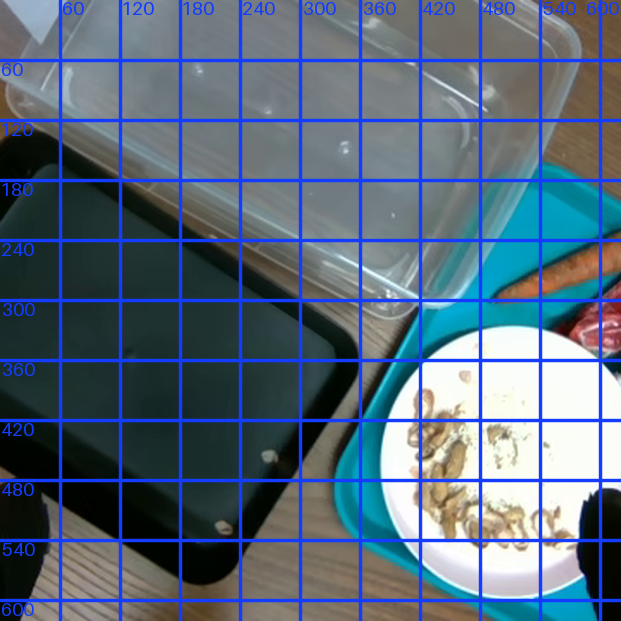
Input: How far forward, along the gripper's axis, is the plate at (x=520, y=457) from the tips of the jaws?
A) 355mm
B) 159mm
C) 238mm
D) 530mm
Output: C)
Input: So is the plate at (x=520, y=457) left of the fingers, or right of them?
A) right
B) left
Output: A)
